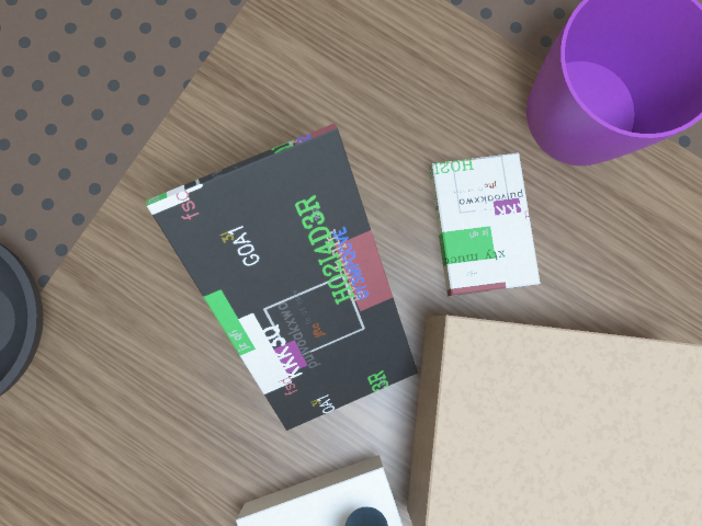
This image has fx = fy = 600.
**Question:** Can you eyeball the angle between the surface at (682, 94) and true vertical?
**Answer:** 5°.

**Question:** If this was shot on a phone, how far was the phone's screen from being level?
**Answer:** 6°.

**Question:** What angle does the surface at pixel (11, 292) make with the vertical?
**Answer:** 58°.

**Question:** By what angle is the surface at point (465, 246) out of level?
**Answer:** 0°.

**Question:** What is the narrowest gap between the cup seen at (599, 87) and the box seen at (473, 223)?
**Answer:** 14 mm.

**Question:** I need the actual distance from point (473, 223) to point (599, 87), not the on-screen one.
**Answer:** 102 mm.

